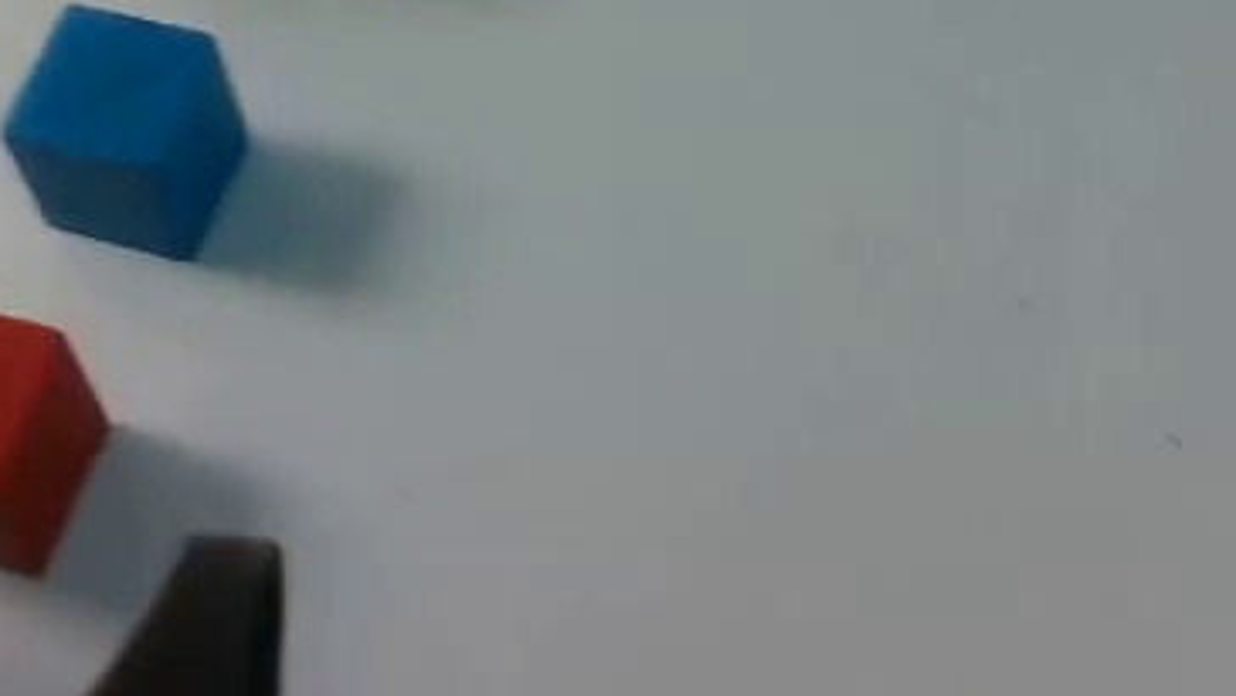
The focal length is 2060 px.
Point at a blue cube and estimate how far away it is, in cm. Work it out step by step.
Location: (120, 127)
Edges: (18, 99), (238, 159)
Span in pixels = sqrt((238 - 18)^2 + (159 - 99)^2) = 228 px
Physical span ≈ 6.9 cm
Distance = focal length * physical span / span in pixels = 2060 * 6.9 / 228 = 62.3 cm
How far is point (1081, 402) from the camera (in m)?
0.547
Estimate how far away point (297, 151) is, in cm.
63.8
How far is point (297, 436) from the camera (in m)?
0.576
